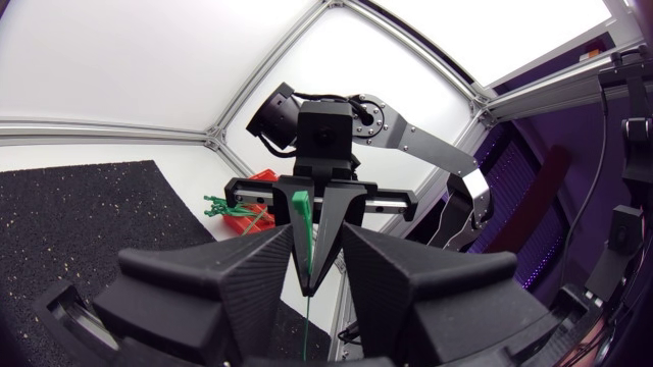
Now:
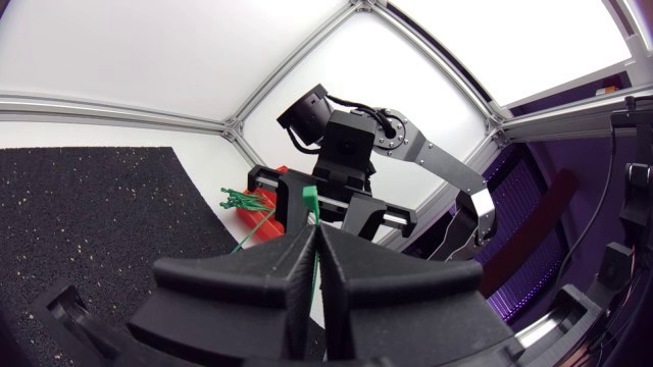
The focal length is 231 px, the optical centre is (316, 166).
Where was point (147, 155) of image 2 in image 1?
[129, 170]
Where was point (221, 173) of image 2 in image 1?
[206, 183]
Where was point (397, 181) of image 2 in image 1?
[386, 174]
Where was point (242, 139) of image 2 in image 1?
[225, 147]
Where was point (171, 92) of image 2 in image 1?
[149, 105]
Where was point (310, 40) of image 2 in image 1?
[285, 41]
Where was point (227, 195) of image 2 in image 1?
[210, 202]
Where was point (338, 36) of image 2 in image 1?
[312, 34]
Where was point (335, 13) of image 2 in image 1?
[307, 11]
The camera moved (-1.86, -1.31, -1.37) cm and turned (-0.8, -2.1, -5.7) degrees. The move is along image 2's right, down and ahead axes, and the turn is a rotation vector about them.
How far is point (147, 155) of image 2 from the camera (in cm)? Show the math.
Same point in image 1: (129, 170)
Lens distortion: too large to triangulate
Depth by eye ≈ 40.6 cm
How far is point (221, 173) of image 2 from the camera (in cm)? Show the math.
Same point in image 1: (206, 183)
Lens distortion: too large to triangulate
Depth by eye ≈ 63.7 cm
